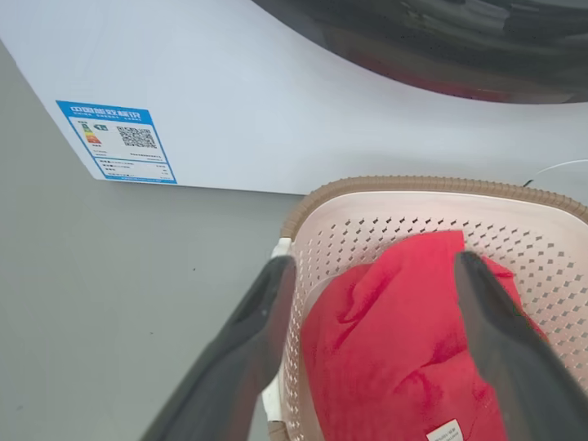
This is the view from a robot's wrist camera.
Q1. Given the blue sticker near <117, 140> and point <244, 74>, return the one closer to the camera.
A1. point <244, 74>

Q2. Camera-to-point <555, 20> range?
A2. 7.5 inches

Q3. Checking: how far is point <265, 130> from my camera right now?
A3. 13.9 inches

